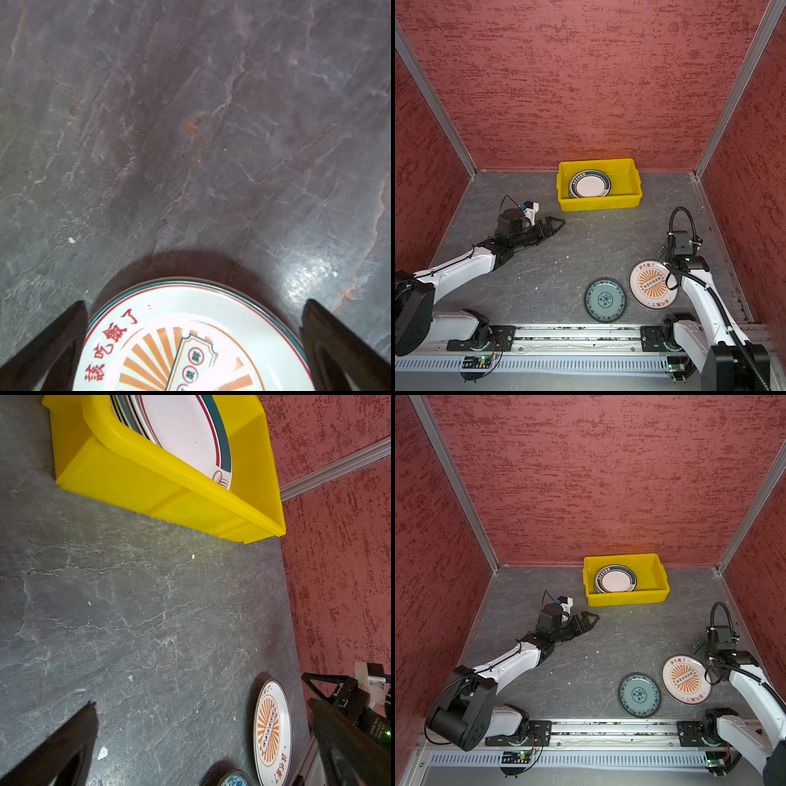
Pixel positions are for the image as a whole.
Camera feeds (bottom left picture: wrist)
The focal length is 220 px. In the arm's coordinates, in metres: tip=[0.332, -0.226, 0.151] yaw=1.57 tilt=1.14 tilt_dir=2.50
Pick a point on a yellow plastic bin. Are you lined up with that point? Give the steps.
Yellow plastic bin: pixel (166, 487)
Going straight down, the gripper lands at: (66, 696)
Error right in the image ~ 0.022 m
Error up in the image ~ 0.169 m
Image right, in the arm's axes = (cos(yaw), sin(yaw)) = (cos(1.57), sin(1.57)) = (0.001, 1.000)
Image up, in the arm's axes = (-sin(yaw), cos(yaw)) = (-1.000, 0.001)
Move = error right * image right + error up * image up = 0.022 * (0.001, 1.000) + 0.169 * (-1.000, 0.001) = (-0.169, 0.022) m
Target = tip + move = (0.332, -0.226) + (-0.169, 0.022) = (0.163, -0.204) m
Length of the move = sqrt((-0.169)**2 + 0.022**2) = 0.170 m
Lined up (within 0.02 m)? 0.170 >= 0.02, so no
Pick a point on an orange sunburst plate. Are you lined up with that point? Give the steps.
Orange sunburst plate: pixel (272, 729)
Going straight down, the gripper lands at: (66, 696)
Error right in the image ~ 0.388 m
Error up in the image ~ -0.082 m
Image right, in the arm's axes = (cos(yaw), sin(yaw)) = (cos(1.57), sin(1.57)) = (0.001, 1.000)
Image up, in the arm's axes = (-sin(yaw), cos(yaw)) = (-1.000, 0.001)
Move = error right * image right + error up * image up = 0.388 * (0.001, 1.000) + (-0.082) * (-1.000, 0.001) = (0.082, 0.388) m
Target = tip + move = (0.332, -0.226) + (0.082, 0.388) = (0.414, 0.162) m
Length of the move = sqrt(0.082**2 + 0.388**2) = 0.397 m
Lined up (within 0.02 m)? 0.397 >= 0.02, so no
